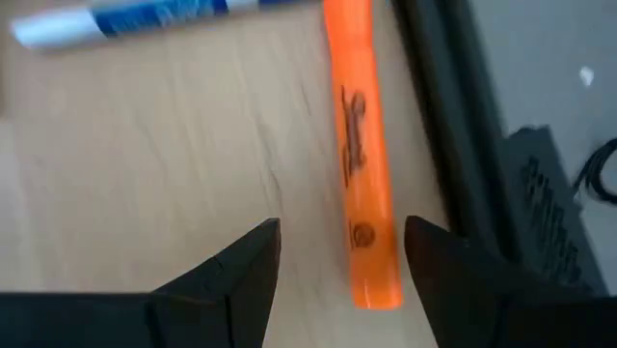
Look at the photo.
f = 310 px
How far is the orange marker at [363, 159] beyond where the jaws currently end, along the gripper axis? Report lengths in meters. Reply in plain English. For the fingertips to be even with the orange marker at [363, 159], the arm must advance 0.014 m.
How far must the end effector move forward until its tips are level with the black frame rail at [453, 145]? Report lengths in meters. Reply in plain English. The fingertips would come level with the black frame rail at [453, 145] after a forward move of 0.019 m.
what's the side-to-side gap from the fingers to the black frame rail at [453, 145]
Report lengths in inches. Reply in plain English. In the left-right direction, the black frame rail at [453, 145] is displaced from the claw by 1.7 in to the right.
